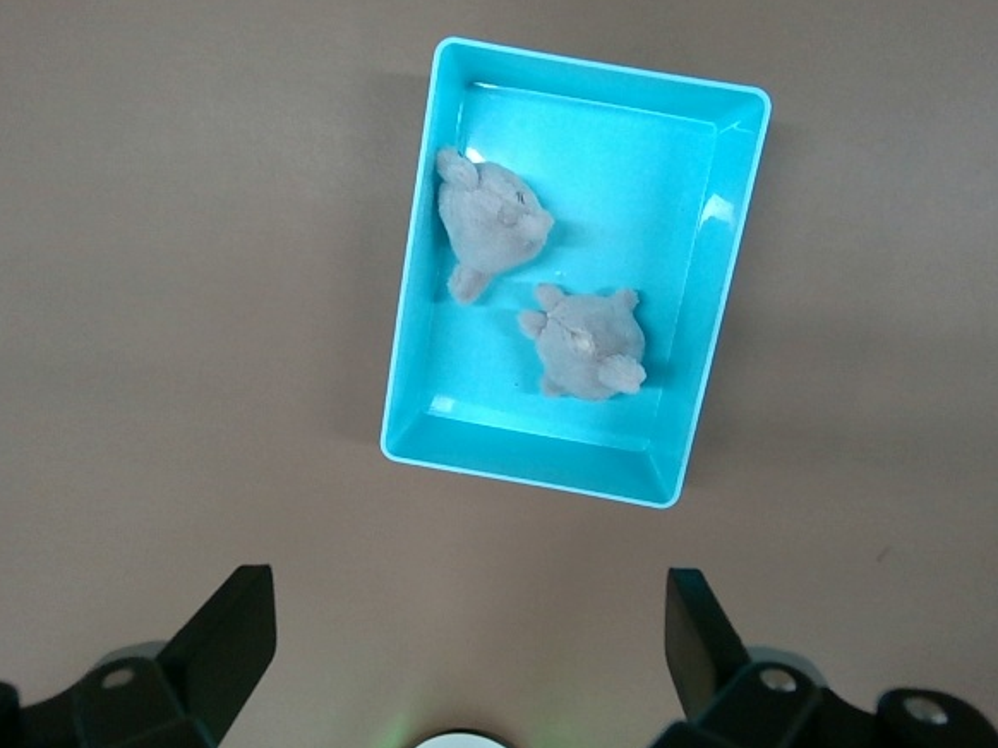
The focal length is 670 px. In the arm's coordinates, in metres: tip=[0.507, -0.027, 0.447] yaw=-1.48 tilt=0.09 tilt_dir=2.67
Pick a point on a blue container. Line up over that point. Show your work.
Blue container: at (712, 331)
Going straight down, the gripper lands at: (523, 342)
Offset right in the image ~ 0.148 m
Offset up in the image ~ 0.020 m
Image right, in the arm's axes = (cos(yaw), sin(yaw)) = (cos(-1.48), sin(-1.48)) = (0.091, -0.996)
Image up, in the arm's axes = (-sin(yaw), cos(yaw)) = (0.996, 0.091)
Move = offset right * image right + offset up * image up = 0.148 * (0.091, -0.996) + 0.020 * (0.996, 0.091) = (0.033, -0.146) m
New position = tip + move = (0.507, -0.027) + (0.033, -0.146) = (0.540, -0.173) m
Length of the move = sqrt(0.033**2 + (-0.146)**2) = 0.150 m
Already lined up (within 0.02 m)? 0.150 >= 0.02, so no
